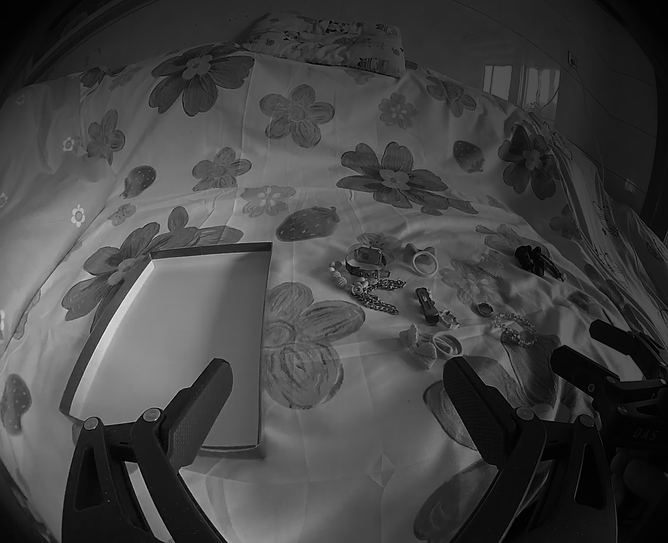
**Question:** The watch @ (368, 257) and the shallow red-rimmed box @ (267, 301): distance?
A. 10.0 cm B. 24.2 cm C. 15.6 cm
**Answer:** C. 15.6 cm

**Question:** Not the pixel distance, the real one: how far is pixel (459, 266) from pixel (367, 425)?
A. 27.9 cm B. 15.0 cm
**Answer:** A. 27.9 cm

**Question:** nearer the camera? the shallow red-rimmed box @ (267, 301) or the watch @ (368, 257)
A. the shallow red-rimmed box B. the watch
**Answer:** A. the shallow red-rimmed box

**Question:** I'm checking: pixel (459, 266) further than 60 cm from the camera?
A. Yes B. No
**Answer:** B. No

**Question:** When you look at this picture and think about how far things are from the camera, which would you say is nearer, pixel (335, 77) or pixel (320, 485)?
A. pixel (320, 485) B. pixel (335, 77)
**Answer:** A. pixel (320, 485)

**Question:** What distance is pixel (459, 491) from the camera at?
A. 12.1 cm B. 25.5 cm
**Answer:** A. 12.1 cm

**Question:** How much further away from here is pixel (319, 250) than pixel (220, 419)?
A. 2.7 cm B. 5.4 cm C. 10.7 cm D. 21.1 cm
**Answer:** D. 21.1 cm

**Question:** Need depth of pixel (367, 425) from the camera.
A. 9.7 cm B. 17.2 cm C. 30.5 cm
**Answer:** B. 17.2 cm

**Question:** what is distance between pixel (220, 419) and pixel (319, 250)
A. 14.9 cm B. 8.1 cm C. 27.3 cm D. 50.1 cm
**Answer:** C. 27.3 cm

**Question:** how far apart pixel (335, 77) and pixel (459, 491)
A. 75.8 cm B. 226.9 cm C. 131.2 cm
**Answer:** A. 75.8 cm

